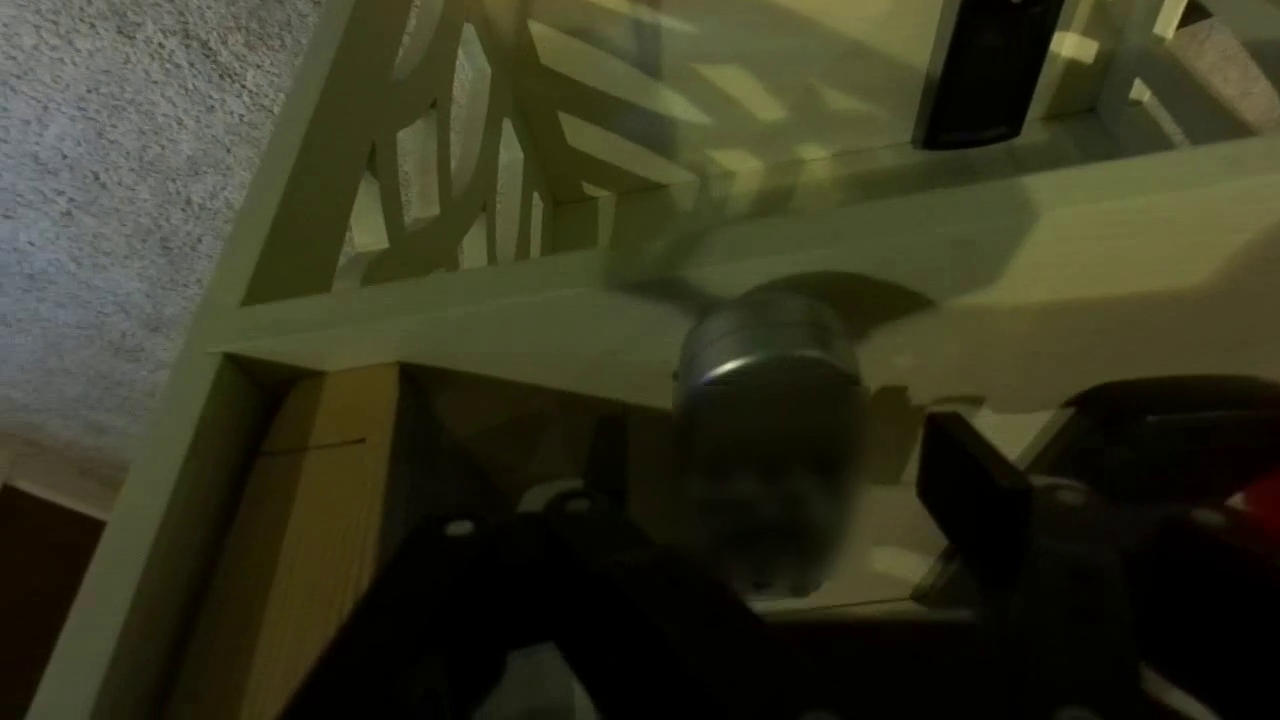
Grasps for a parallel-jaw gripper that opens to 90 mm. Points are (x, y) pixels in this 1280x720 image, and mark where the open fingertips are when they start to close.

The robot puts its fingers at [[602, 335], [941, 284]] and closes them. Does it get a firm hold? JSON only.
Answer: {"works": false, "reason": "slips"}

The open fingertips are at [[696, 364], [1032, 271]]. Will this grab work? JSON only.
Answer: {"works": false, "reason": "finger_hits_object"}

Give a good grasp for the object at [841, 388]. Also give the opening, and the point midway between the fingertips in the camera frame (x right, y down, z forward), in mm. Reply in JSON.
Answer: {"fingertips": [[631, 464], [888, 444]], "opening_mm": 69, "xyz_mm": [31, 24, 198]}

